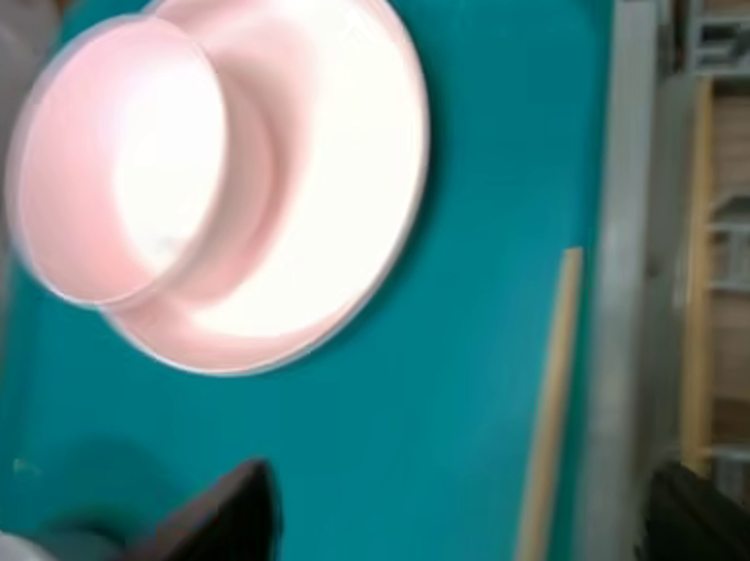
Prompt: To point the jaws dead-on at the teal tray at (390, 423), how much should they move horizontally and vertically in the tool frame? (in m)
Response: left 0.028 metres, down 0.090 metres

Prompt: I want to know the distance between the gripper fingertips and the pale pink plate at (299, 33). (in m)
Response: 0.239 metres

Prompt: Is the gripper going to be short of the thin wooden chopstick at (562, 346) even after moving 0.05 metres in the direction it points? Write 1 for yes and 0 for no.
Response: 1

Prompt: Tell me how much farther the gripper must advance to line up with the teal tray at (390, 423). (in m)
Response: 0.128 metres

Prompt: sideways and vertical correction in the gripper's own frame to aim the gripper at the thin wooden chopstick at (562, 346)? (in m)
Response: right 0.036 metres, down 0.050 metres

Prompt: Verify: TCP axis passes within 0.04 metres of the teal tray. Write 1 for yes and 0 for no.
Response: 0

